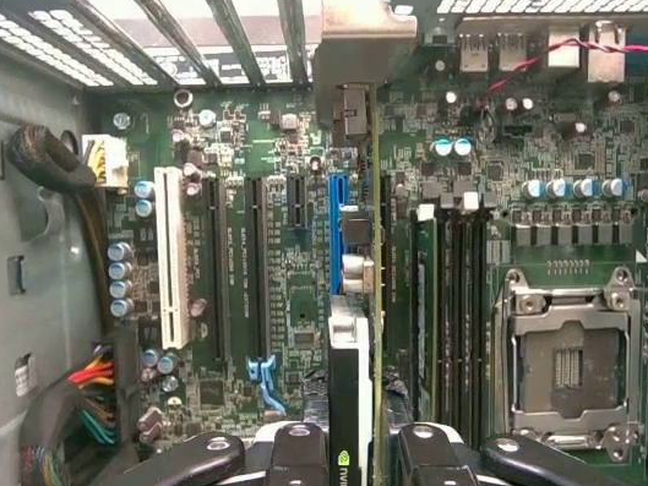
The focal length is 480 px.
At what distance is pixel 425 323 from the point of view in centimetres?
22.2

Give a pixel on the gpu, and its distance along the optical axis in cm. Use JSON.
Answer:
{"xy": [350, 437], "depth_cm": 12.4}

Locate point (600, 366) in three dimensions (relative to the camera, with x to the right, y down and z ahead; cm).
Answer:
(14.2, 6.4, 24.4)

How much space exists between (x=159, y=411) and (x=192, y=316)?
5.3cm

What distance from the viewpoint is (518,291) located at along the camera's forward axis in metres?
0.240

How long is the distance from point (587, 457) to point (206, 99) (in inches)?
10.57

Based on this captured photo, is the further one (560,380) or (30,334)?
(560,380)

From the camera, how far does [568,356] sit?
0.244m

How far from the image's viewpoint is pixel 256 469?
0.097 meters

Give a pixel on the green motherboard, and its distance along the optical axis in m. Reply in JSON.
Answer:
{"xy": [282, 315], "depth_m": 0.243}

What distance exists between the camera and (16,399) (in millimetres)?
179

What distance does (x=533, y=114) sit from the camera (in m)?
0.237

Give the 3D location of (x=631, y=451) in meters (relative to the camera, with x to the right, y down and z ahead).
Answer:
(0.162, 0.109, 0.248)

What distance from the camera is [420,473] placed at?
0.089 meters

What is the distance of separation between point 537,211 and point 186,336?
0.608ft

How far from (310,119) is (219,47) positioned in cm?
6.7

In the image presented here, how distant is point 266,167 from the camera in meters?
0.239

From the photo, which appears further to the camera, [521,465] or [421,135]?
[421,135]

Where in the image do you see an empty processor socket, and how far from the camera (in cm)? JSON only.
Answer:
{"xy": [568, 364], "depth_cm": 24.4}

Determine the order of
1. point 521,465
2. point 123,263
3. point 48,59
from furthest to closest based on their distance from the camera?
point 123,263 → point 48,59 → point 521,465
